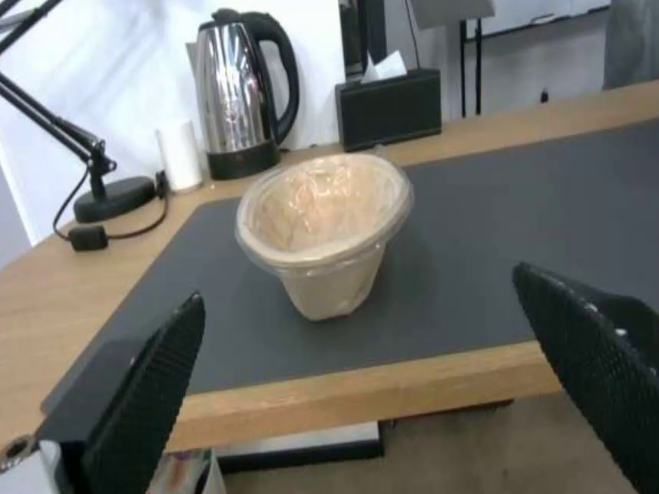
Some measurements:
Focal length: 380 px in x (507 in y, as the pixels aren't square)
Let me know the depth of the point at (650, 95). Use cm. 72.4 cm
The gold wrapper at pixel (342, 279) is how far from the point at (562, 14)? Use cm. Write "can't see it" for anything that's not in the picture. can't see it
